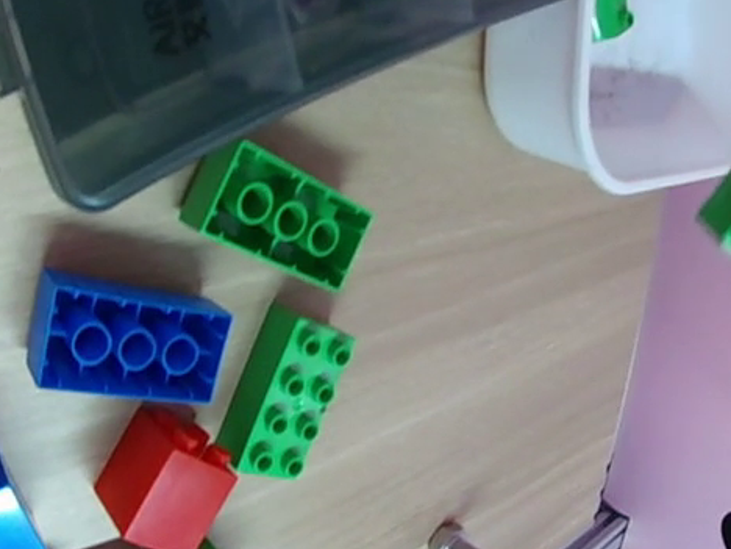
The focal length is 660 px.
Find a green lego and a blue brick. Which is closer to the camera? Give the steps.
Green lego: pixel (252, 202), depth: about 20.8 cm
Blue brick: pixel (103, 338), depth: about 17.6 cm
Compare the depths: 17.6 < 20.8
Closer to the camera: blue brick
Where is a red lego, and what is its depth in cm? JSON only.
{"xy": [164, 484], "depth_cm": 19.3}
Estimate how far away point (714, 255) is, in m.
0.530
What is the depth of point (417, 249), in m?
0.294
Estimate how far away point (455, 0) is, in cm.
18.5
